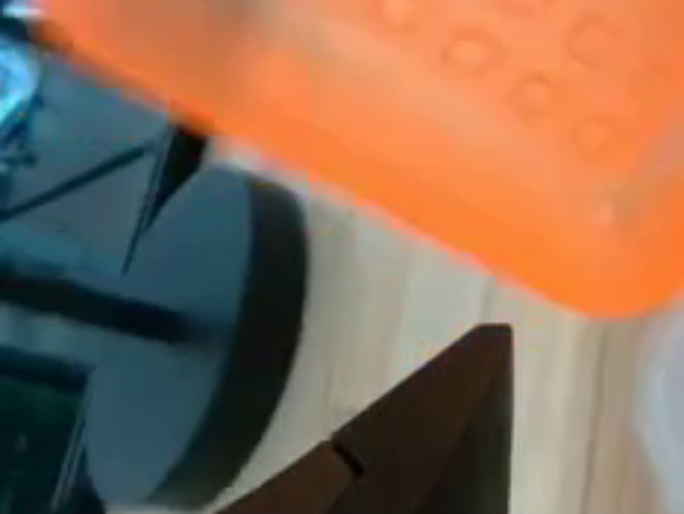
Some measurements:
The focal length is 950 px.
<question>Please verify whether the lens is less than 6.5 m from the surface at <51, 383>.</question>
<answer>Yes</answer>
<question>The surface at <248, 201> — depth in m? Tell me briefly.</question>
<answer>Around 0.41 m.</answer>
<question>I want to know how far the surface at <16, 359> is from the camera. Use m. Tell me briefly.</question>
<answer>Depth: 2.87 m.</answer>
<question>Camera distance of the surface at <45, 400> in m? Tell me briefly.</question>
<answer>Close to 2.82 m.</answer>
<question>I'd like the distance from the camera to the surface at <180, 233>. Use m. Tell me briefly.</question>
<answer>Estimated at 0.46 m.</answer>
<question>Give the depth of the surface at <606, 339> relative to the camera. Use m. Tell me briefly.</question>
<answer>Somewhere near 0.24 m.</answer>
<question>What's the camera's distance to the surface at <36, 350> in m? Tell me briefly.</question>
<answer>Close to 2.94 m.</answer>
